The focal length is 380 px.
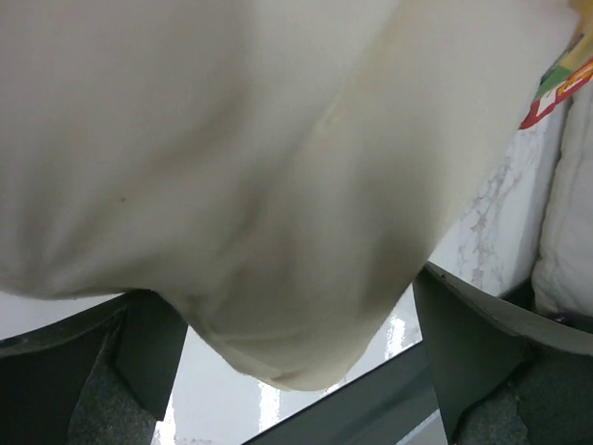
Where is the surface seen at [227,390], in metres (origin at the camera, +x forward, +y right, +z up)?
(0.236, -0.043, -0.105)

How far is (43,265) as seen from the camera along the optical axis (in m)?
0.123

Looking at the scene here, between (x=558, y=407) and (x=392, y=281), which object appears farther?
(x=392, y=281)

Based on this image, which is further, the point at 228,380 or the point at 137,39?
the point at 228,380

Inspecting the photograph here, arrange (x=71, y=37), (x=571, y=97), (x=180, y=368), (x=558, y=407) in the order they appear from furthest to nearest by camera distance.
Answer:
(x=571, y=97) > (x=180, y=368) > (x=71, y=37) > (x=558, y=407)

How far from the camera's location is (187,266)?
0.133 m

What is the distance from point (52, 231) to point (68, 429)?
6.5cm

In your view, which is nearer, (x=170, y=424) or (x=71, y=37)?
(x=71, y=37)

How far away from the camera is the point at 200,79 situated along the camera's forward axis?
12.1cm

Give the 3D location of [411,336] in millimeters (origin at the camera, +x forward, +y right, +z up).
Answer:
(370, 114, -113)

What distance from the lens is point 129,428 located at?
10.3 cm

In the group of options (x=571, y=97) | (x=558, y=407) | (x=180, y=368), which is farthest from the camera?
(x=571, y=97)

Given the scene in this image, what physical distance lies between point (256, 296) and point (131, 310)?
0.043m

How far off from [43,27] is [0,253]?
6.8 centimetres

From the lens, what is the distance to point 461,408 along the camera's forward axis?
104 millimetres

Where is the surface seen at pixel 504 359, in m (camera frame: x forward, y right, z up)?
(0.082, 0.047, -0.031)

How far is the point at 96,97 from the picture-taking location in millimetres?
113

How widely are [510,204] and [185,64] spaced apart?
1.451 ft

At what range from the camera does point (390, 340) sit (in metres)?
0.348

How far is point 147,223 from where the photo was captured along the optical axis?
0.413ft

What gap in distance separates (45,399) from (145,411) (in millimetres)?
48

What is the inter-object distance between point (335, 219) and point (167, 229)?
57 mm

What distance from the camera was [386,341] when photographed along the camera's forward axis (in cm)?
34.4
